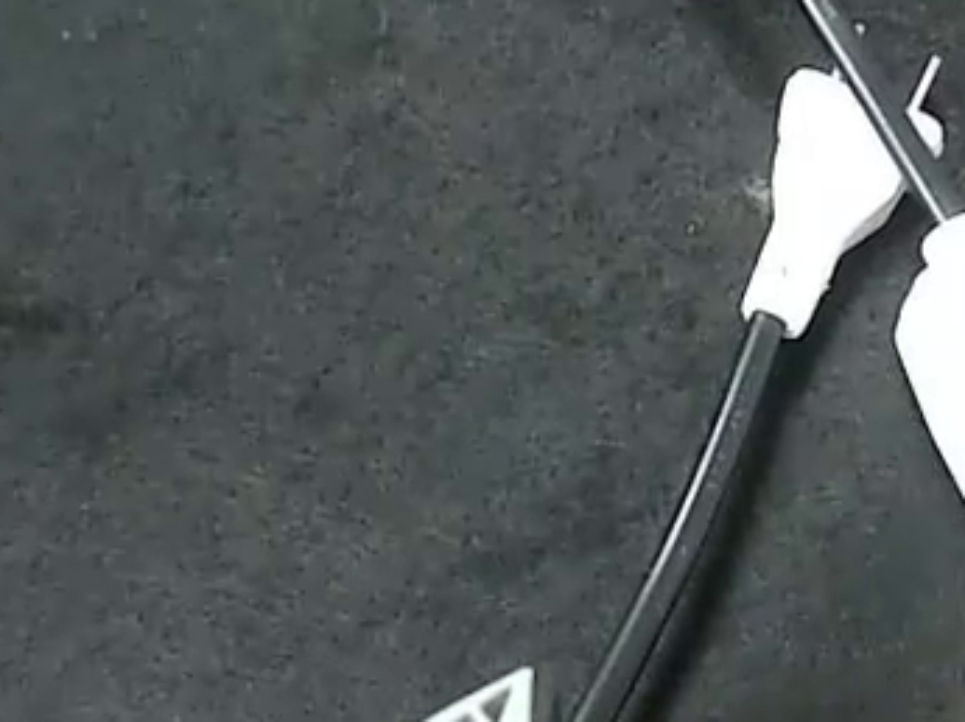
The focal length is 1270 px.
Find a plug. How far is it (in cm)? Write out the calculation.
Position in the image: (837, 180)
Edges: (774, 197), (886, 219)
Apparent size = sqrt((886 - 774)^2 + (219 - 197)^2) = 114 px
Real size ≈ 1.7 cm
Depth = focal length * real size / apparent size = 1270 * 1.7 / 114 = 18.9 cm
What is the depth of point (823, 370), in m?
0.182
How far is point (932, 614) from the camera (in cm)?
16.9
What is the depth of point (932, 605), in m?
0.169
